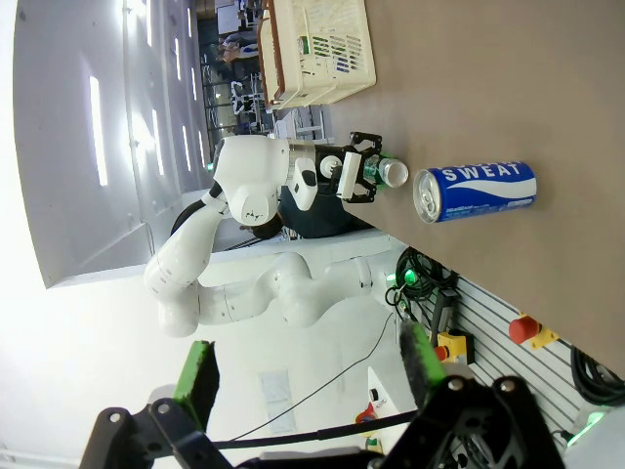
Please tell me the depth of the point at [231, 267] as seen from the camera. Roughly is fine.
approximately 76 inches
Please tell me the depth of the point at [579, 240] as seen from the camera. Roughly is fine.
approximately 11 inches
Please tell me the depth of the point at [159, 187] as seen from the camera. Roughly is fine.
approximately 190 inches
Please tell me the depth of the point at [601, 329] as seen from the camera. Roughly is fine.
approximately 10 inches
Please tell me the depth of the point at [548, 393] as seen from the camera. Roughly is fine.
approximately 18 inches
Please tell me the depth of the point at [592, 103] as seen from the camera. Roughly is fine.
approximately 9 inches
